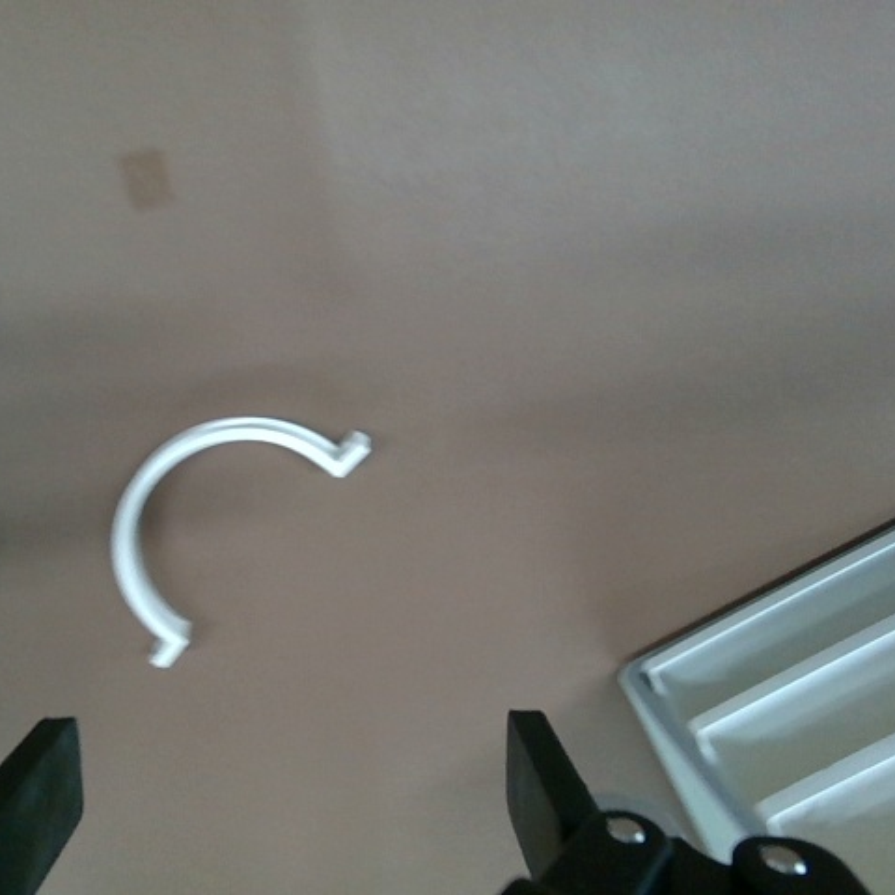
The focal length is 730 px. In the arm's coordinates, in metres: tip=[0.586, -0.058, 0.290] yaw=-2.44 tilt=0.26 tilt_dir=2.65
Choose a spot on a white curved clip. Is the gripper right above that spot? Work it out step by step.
White curved clip: at (334, 457)
Going straight down, the gripper lands at: (278, 401)
Error right in the picture ≈ 0.033 m
Error up in the picture ≈ -0.033 m
Picture right, in the arm's axes = (cos(yaw), sin(yaw)) = (cos(-2.44), sin(-2.44)) = (-0.764, -0.645)
Picture up, in the arm's axes = (-sin(yaw), cos(yaw)) = (0.645, -0.764)
Move = error right × picture right + error up × picture up = 0.033 × (-0.764, -0.645) + (-0.033) × (0.645, -0.764) = (-0.046, 0.004) m
Goal = tip + move = (0.586, -0.058) + (-0.046, 0.004) = (0.540, -0.054) m
Length of the move = √((-0.046)² + 0.004²) = 0.046 m
Lined up (within 0.02 m)? 0.046 ≥ 0.02, so no
